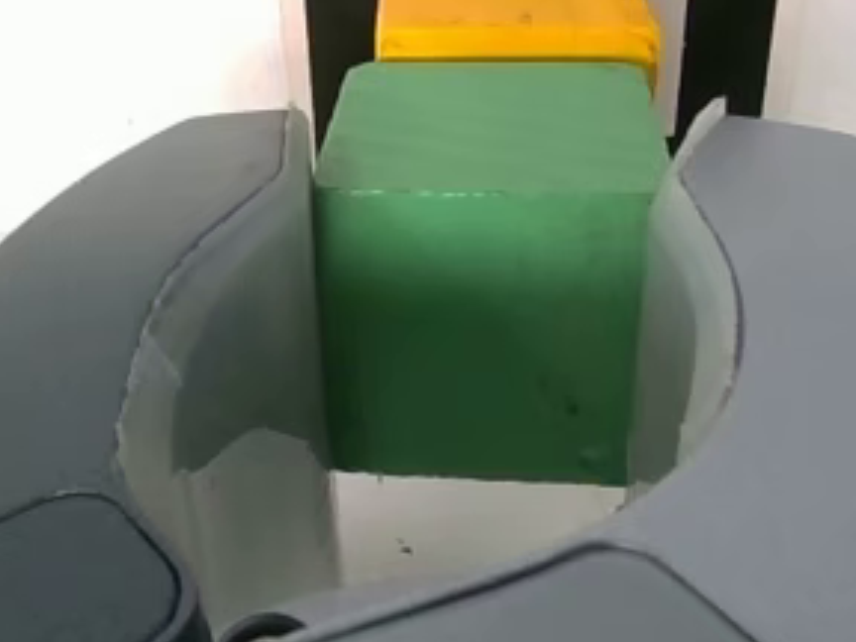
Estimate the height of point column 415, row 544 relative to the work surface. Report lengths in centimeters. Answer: Approximately 0.0 cm
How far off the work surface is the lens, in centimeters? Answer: Approximately 23.7 cm
